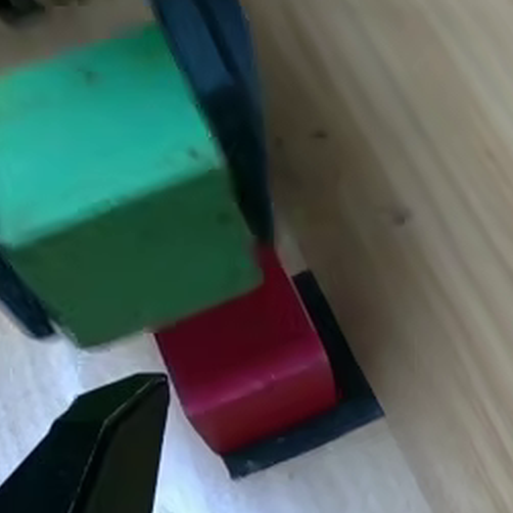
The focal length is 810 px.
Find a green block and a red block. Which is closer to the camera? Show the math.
Green block: at (115, 217), depth ≈ 14.7 cm
Red block: at (246, 360), depth ≈ 21.1 cm
Compare the depths: 14.7 < 21.1
Closer to the camera: green block
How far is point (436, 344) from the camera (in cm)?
25.0
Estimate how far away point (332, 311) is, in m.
0.257
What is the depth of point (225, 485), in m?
0.239
